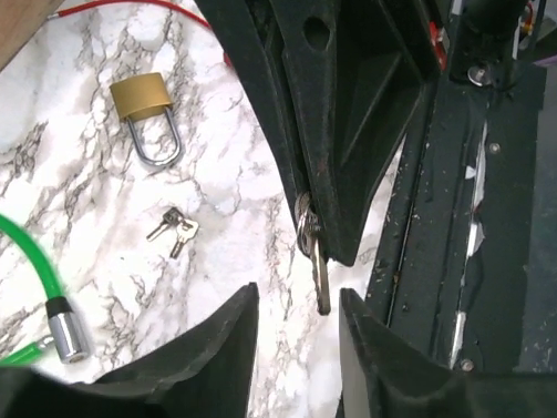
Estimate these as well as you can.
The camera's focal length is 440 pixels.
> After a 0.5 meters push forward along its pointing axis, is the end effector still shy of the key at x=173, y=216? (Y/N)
N
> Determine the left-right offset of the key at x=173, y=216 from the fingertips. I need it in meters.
It's 0.137 meters to the left.
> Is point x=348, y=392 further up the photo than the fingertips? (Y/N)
N.
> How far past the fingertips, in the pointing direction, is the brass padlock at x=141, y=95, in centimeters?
33.6 centimeters more.
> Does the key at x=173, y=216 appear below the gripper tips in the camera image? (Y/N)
N.
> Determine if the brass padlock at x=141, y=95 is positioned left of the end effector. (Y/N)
Y
